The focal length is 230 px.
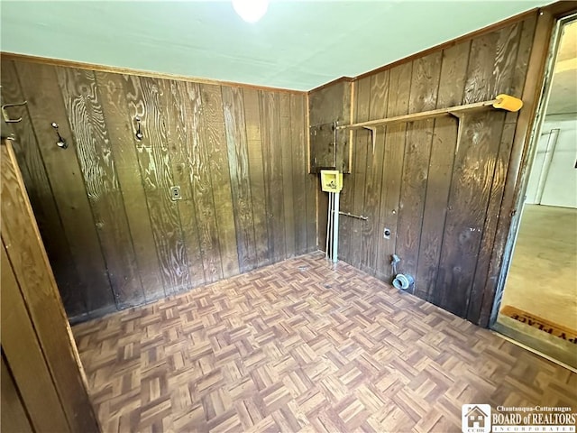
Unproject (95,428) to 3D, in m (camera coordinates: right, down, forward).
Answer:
(-0.91, 0.99, 1.10)

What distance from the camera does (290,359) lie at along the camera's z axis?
63.9 inches

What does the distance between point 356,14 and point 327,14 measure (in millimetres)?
169

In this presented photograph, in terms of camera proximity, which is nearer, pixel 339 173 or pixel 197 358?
pixel 197 358

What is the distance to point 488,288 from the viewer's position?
1.76 metres

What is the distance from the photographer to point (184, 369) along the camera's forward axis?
1.58 meters

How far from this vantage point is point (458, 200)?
1843 mm

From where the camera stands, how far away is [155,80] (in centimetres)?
203

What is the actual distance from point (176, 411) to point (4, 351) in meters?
0.99

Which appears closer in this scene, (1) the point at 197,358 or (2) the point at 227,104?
(1) the point at 197,358

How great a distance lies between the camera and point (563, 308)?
2092mm

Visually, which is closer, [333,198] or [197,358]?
[197,358]

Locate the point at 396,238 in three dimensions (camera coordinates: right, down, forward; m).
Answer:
(1.08, 0.22, 2.34)

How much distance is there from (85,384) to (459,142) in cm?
266

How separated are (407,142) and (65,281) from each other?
3198 millimetres

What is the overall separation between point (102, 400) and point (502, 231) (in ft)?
9.17

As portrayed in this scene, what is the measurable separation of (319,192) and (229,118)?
4.81 feet

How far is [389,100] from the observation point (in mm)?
2174

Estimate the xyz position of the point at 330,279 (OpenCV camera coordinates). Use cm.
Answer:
(47, 71, 263)

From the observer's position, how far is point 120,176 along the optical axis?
2.03m

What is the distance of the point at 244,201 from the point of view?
2705 mm

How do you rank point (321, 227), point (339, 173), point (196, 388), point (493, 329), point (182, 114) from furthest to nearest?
point (321, 227)
point (339, 173)
point (182, 114)
point (493, 329)
point (196, 388)

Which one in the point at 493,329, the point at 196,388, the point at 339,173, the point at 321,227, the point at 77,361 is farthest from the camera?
the point at 321,227
